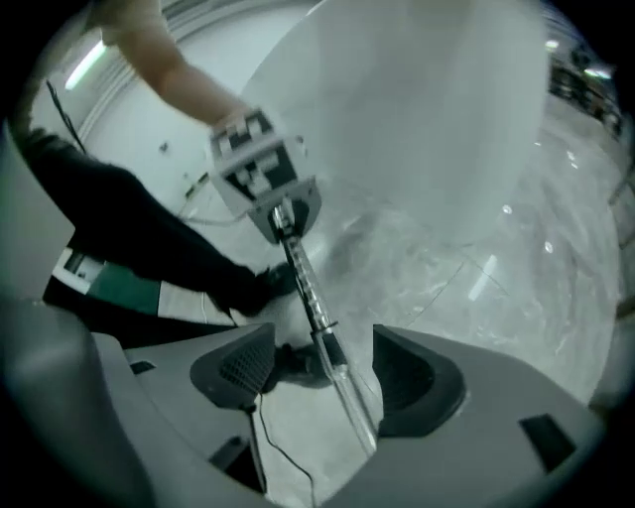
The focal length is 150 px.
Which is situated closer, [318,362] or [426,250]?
[318,362]

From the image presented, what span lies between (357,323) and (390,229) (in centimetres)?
28.4

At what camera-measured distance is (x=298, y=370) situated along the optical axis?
0.285 metres

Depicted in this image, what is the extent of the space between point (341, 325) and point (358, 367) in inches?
4.26

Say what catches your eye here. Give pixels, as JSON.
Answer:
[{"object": "wand", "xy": [307, 289]}]

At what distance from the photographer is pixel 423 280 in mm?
328

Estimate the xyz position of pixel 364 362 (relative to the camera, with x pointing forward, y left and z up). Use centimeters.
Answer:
(29.7, -10.7, -25.0)

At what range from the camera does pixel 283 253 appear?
0.555m

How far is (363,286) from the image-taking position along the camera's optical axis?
383mm

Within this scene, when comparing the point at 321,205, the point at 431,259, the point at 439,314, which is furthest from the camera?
the point at 321,205

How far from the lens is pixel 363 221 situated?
474 mm

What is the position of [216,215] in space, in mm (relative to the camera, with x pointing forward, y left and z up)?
(1058, 810, 309)

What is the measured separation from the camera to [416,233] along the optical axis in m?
0.387

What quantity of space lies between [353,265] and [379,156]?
315 millimetres

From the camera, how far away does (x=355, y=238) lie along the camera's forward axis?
459 millimetres

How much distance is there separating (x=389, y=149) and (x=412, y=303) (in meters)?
0.380

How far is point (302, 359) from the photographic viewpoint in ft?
0.968

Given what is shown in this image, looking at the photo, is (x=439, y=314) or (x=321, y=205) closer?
(x=439, y=314)
